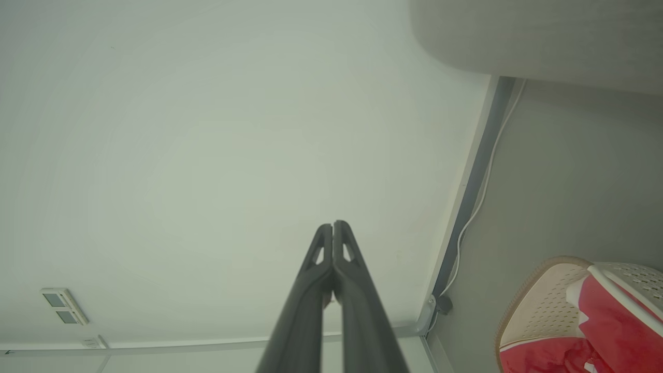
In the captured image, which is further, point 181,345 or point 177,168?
point 181,345

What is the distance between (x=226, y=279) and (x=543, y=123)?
0.967 m

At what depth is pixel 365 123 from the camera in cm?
64.4

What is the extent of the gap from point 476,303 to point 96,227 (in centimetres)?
114.7

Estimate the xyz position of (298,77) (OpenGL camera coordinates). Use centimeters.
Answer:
(-7.0, 28.6, -57.4)

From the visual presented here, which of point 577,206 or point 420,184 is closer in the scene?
point 577,206

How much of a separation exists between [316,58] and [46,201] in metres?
0.783

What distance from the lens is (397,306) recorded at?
1.017 meters

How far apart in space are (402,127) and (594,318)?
52.2cm

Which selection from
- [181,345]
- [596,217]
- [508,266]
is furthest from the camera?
[181,345]

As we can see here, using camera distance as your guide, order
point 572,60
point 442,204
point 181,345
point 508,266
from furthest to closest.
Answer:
1. point 181,345
2. point 442,204
3. point 508,266
4. point 572,60

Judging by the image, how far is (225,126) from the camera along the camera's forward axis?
604mm

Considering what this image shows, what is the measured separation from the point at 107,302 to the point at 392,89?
1.106 metres

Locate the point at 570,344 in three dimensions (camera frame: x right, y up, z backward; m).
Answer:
(0.411, -0.239, -0.406)

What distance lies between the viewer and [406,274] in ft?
3.060

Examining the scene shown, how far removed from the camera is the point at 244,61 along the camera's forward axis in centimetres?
54.5

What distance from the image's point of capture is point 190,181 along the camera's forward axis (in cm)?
66.0

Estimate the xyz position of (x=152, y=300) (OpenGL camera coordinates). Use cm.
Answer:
(-60.0, -32.7, -84.6)

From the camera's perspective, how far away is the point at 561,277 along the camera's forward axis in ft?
1.300

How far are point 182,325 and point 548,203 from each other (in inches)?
46.29

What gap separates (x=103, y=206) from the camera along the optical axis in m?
0.662

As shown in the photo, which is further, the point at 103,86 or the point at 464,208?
the point at 464,208

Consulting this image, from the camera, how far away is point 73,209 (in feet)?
2.145
